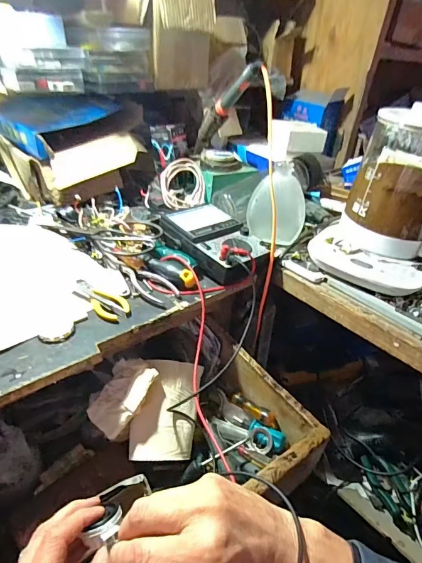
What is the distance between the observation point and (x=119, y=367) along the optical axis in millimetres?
532

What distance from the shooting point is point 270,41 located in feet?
3.165

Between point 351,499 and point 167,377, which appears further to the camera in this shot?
point 351,499

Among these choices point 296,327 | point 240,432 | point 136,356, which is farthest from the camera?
point 296,327

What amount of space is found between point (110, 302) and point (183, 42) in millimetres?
513

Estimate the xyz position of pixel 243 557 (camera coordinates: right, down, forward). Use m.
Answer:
(0.021, 0.176, 0.236)

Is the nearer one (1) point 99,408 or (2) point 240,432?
(1) point 99,408

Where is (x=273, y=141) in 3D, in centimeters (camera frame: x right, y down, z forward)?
(13.4, -29.9, 82.0)

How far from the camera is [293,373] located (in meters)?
0.838

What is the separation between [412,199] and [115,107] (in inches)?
21.11

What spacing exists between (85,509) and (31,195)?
59.2cm

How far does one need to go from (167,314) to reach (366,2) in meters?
0.906

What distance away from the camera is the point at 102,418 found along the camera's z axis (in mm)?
484

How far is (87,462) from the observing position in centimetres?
46.9

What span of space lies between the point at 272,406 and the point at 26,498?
336 mm

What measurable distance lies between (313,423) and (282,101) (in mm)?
849

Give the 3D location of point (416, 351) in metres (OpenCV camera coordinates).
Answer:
(0.255, 0.087, 0.472)

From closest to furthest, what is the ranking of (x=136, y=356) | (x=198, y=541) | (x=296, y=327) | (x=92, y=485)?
(x=198, y=541), (x=92, y=485), (x=136, y=356), (x=296, y=327)

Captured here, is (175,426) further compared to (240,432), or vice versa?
(240,432)

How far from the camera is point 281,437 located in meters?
0.523

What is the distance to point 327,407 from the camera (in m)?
0.794

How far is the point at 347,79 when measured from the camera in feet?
3.253

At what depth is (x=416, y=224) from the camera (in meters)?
0.571
